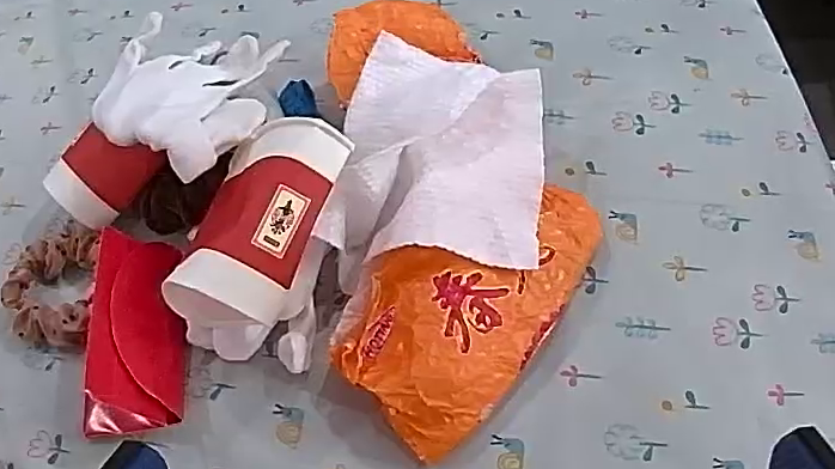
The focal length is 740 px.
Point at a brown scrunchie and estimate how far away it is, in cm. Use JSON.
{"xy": [59, 323], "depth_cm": 33.0}
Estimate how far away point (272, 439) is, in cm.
30.7
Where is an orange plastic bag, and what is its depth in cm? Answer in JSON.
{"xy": [445, 334], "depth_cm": 30.2}
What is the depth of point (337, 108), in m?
0.426
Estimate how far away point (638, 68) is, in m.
0.436
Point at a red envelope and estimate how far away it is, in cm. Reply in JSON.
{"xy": [139, 340], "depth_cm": 30.5}
